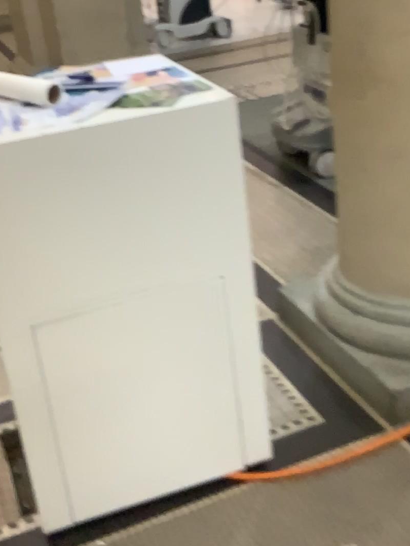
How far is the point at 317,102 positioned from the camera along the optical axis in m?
4.03

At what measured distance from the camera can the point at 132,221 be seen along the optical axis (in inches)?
71.0

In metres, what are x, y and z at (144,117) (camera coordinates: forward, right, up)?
(1.72, -0.13, 0.32)

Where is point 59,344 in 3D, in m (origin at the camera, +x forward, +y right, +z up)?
(1.86, -0.32, -0.16)

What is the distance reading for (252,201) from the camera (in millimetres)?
3810

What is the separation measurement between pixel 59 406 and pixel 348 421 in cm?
86

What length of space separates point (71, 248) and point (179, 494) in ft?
2.43

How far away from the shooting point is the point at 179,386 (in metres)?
2.01

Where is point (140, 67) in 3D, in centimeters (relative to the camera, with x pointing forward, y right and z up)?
(207, -16, 52)

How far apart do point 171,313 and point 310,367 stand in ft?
2.60

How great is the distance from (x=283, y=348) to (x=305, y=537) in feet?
2.61

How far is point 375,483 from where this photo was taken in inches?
82.9

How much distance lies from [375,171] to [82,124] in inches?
35.9

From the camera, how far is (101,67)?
6.90ft

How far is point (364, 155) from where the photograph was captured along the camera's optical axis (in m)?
2.26

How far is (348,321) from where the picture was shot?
8.13 feet

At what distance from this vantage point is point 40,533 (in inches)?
81.5
